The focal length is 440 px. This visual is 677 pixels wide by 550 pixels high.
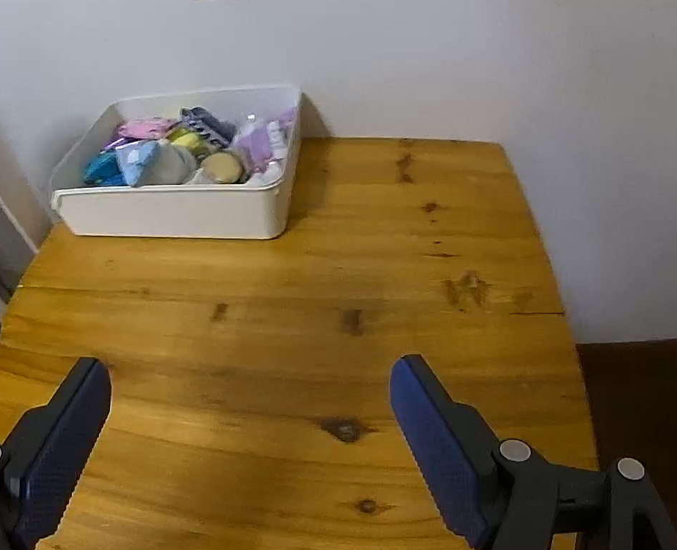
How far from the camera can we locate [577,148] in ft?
2.13

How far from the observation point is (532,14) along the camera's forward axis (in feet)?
1.63

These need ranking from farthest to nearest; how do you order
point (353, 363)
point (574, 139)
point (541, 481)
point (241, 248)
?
point (574, 139) → point (241, 248) → point (353, 363) → point (541, 481)

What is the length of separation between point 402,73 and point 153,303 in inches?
17.77

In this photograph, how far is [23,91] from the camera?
0.58 meters

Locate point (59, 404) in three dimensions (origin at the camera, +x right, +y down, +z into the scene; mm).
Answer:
(-61, 31, 82)

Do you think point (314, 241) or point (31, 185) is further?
point (31, 185)

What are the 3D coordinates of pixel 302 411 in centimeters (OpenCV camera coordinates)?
(-2.9, 12.1, 38.1)

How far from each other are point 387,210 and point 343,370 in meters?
0.22

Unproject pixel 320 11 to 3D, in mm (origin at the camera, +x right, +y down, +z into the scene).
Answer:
(-11, -346, 515)

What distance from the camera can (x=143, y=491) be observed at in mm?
323

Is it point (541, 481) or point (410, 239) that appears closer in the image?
point (541, 481)

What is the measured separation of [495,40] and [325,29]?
24.2 centimetres

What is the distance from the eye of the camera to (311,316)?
0.45 meters

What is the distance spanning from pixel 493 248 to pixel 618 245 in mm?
512

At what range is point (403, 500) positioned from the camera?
32.8 cm

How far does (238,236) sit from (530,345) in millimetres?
349

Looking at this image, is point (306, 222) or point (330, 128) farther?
point (330, 128)

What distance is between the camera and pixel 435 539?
1.000 feet

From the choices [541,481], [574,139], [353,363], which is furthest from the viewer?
[574,139]

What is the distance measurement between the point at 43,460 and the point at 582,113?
0.76 metres

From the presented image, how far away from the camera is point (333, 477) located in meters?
0.34

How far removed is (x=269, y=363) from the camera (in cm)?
41.1
